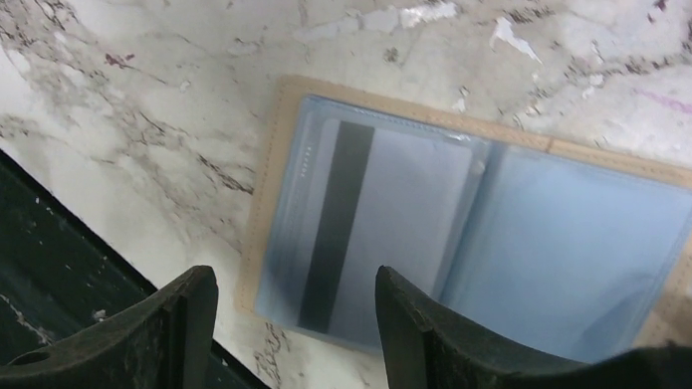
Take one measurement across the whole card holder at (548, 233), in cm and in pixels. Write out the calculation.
Real size ≈ 16.3 cm
Opposite edges: (254, 194), (681, 297)
Size in the image = √((681 − 254)² + (297 − 194)²) = 439 px
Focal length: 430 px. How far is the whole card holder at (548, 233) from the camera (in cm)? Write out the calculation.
Depth = focal length × real size / size in the image = 430 × 16.3 / 439 = 16.0 cm
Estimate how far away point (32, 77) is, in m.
0.198
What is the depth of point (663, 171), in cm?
14.5
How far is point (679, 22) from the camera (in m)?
0.135
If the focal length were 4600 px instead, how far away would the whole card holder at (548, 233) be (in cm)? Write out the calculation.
Depth = focal length × real size / size in the image = 4600 × 16.3 / 439 = 170.8 cm
